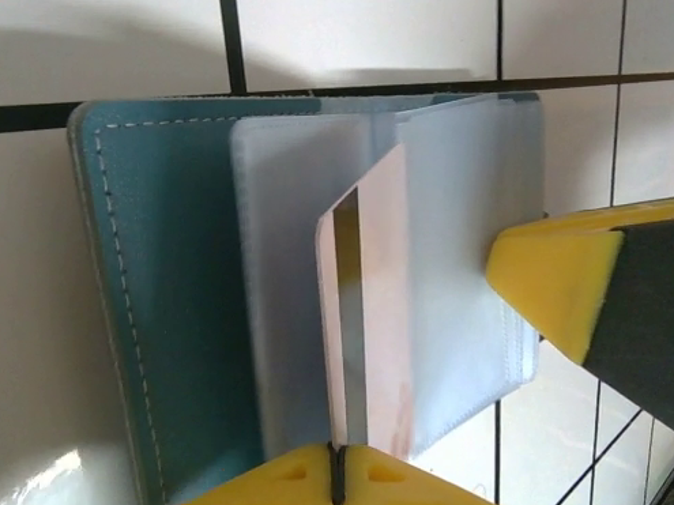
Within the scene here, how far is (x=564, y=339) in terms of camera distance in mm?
139

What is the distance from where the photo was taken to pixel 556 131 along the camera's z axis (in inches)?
8.16

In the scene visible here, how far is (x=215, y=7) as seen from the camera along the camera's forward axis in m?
0.105

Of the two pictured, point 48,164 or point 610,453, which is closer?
point 48,164

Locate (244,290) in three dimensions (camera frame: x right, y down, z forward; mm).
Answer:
(-19, 8, 109)

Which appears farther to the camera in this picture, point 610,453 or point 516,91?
point 610,453

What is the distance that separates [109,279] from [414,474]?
0.059m

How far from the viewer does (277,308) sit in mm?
112

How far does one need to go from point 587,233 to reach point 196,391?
0.101 metres

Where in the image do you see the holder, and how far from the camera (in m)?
[157, 331], 0.097 m

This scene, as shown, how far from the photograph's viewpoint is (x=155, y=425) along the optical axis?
0.099 m

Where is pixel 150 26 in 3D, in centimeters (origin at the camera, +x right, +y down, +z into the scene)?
(-3.3, -4.0, 9.7)

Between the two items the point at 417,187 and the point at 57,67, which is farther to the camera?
the point at 417,187

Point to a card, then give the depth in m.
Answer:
(375, 301), 0.122 m

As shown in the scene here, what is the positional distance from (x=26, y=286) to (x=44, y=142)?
0.078 ft

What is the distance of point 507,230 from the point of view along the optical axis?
0.540ft

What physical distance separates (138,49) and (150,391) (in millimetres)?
61

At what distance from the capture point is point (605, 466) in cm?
30.6

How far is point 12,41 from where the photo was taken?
3.25 inches
